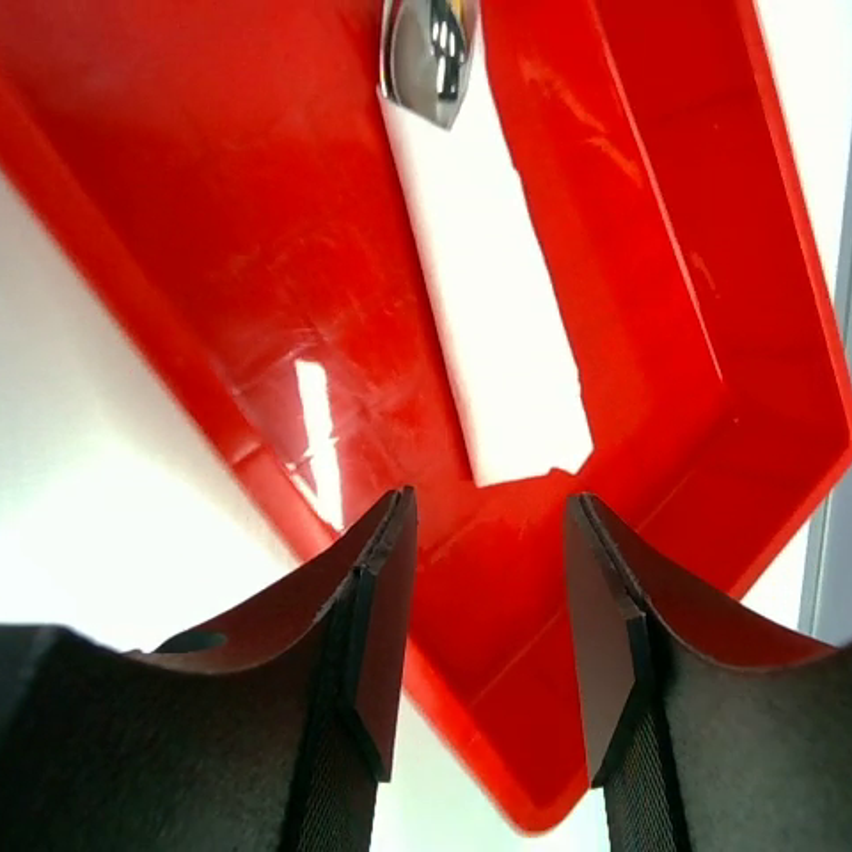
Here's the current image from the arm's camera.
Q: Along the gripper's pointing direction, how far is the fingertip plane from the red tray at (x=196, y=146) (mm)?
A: ~166 mm
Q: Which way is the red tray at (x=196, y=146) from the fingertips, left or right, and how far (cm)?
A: 11.0 cm to the left
